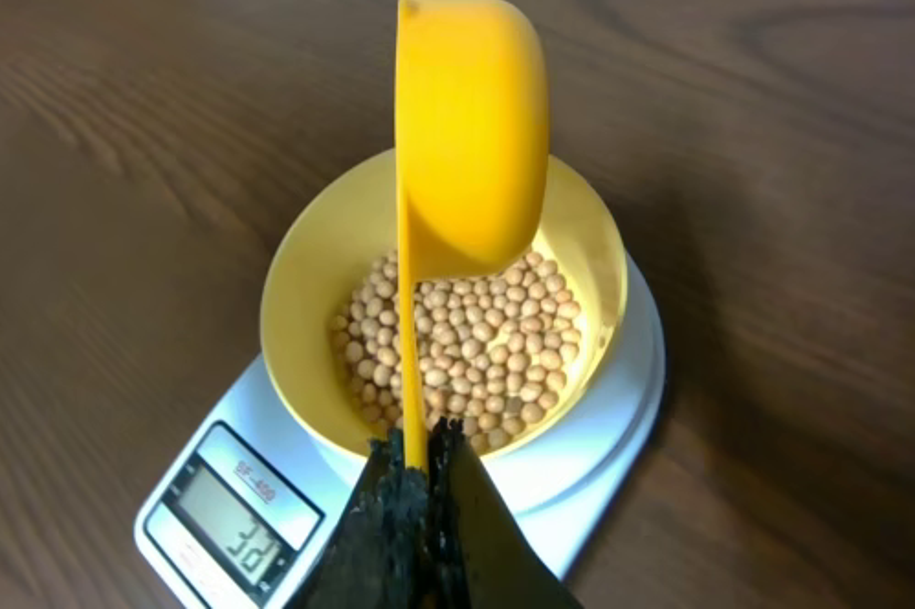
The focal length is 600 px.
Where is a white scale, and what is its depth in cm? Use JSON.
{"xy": [241, 510], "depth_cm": 23.8}
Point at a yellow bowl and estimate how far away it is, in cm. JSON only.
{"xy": [340, 235], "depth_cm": 23.2}
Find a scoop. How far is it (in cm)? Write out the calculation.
Location: (470, 65)
Endpoints: (396, 162), (547, 162)
Apparent size = 547 - 396 = 151 px
Real size ≈ 3.1 cm
Depth = focal length · real size / apparent size = 600 · 3.1 / 151 = 12.3 cm
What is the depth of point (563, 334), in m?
0.209
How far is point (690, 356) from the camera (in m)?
0.239
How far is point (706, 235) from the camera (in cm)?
26.3
